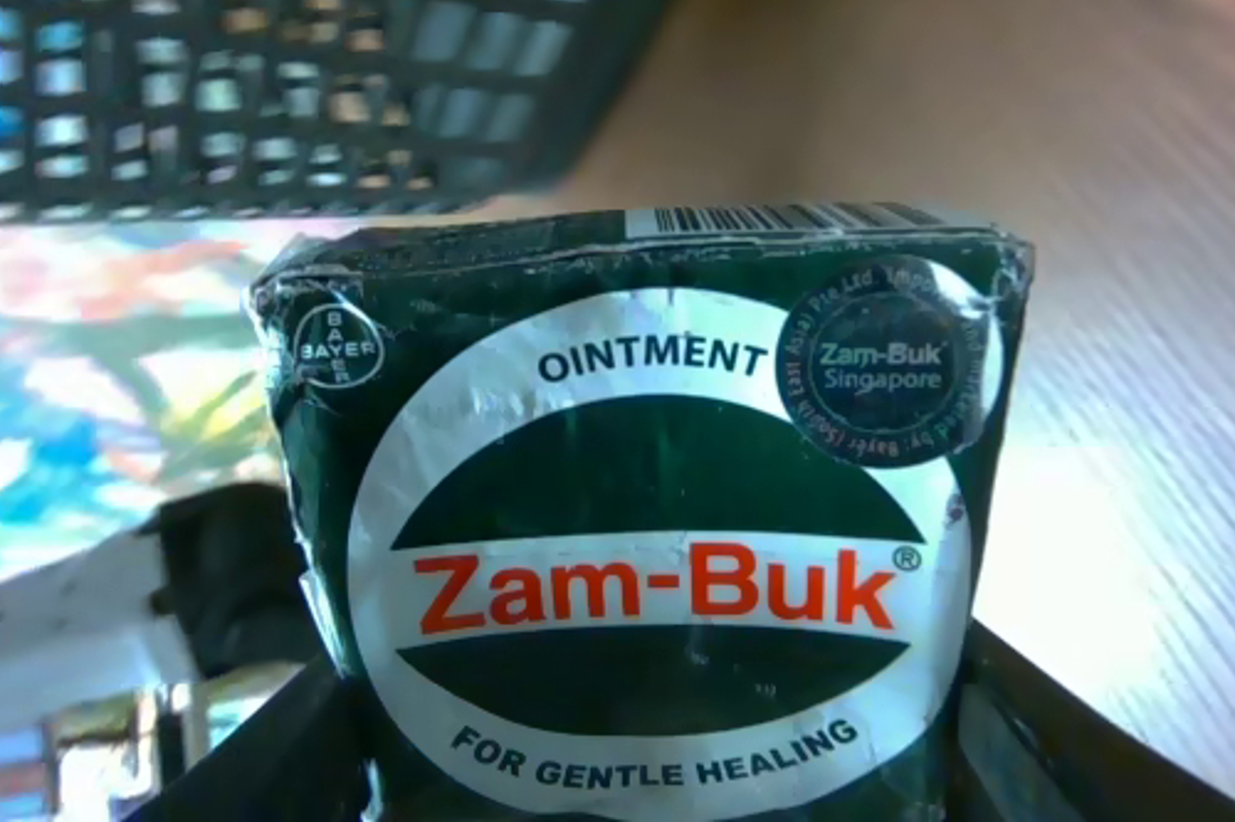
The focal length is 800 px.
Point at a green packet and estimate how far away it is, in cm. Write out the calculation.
Position in the image: (638, 415)
Edge pixels: (297, 517), (986, 511)
Apparent span = sqrt((986 - 297)**2 + (517 - 511)**2) = 689 px
Physical span ~ 6.0 cm
Distance from the camera = focal length * physical span / apparent span = 800 * 6.0 / 689 = 7.0 cm
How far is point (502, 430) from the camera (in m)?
0.066
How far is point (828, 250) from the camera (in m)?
0.063
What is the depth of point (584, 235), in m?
0.067
